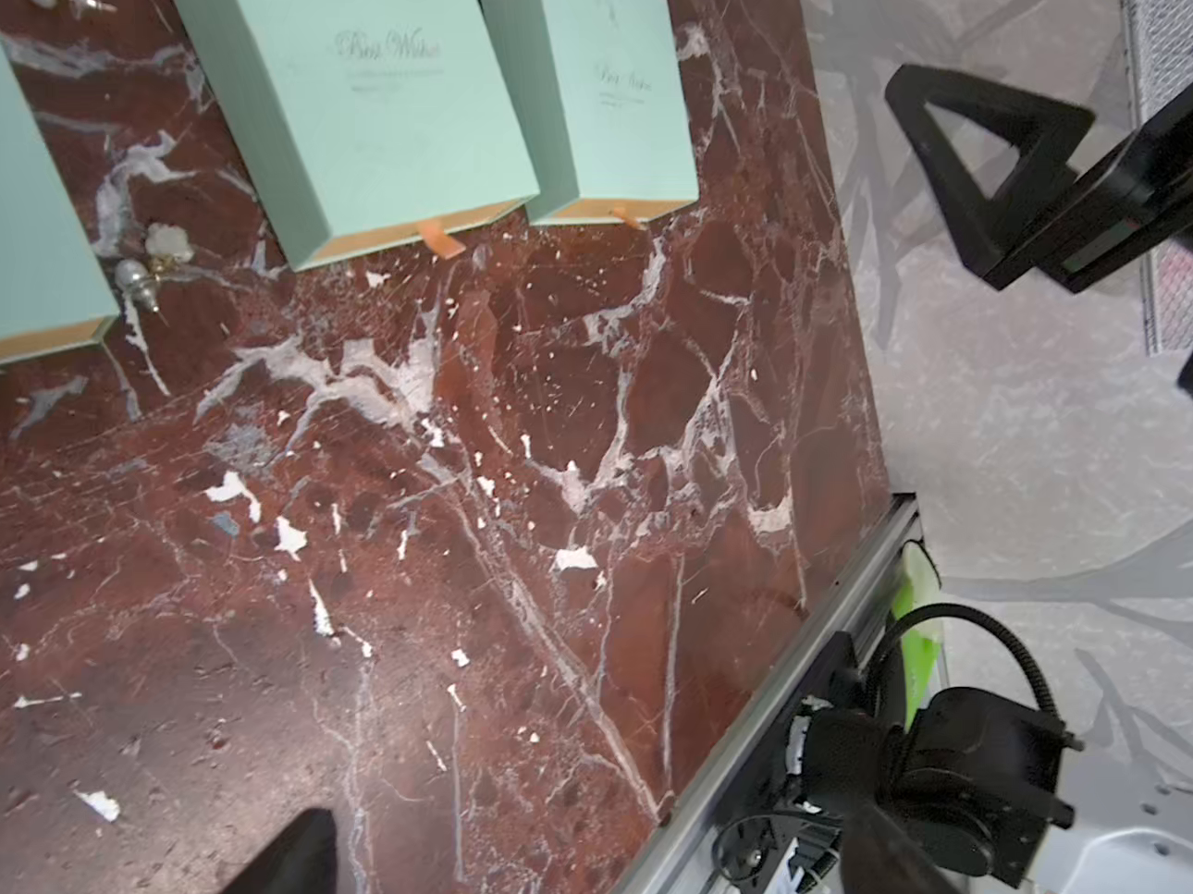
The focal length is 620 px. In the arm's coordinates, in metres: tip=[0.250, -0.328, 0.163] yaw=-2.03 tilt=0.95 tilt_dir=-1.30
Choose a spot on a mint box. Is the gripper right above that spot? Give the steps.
Mint box: pixel (336, 30)
Spot straight below the gripper: (253, 695)
Offset right in the picture: about 0.000 m
Offset up in the picture: about 0.190 m
Picture right, in the arm's axes = (cos(yaw), sin(yaw)) = (cos(-2.03), sin(-2.03)) = (-0.443, -0.896)
Picture up, in the arm's axes = (-sin(yaw), cos(yaw)) = (0.896, -0.443)
Move = offset right * picture right + offset up * picture up = 0.000 * (-0.443, -0.896) + 0.190 * (0.896, -0.443) = (0.170, -0.084) m
Target = tip + move = (0.250, -0.328) + (0.170, -0.084) = (0.420, -0.412) m
Length of the move = sqrt(0.170^2 + (-0.084)^2) = 0.190 m
Lined up (within 0.02 m)? 0.190 >= 0.02, so no
